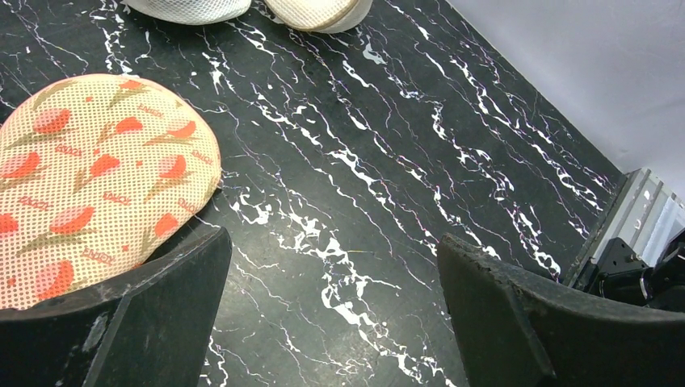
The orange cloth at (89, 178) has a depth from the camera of 28.2 cm.
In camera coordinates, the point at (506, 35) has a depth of 63.6 cm.
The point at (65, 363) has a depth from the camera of 6.1 cm.
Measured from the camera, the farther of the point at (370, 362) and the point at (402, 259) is the point at (402, 259).
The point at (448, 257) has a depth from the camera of 13.3 cm.
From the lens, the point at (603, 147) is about 60.8 cm away.
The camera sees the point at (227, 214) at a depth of 36.0 cm.
